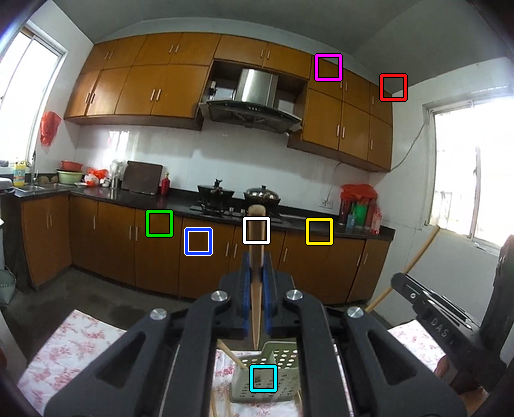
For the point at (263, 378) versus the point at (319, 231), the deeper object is the point at (319, 231).
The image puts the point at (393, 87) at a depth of 160 centimeters.
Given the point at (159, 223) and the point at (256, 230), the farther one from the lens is the point at (159, 223).
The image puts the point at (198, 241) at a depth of 133 centimeters.
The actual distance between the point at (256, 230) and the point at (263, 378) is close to 28 centimeters.
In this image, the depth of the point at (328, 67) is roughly 149 centimeters.
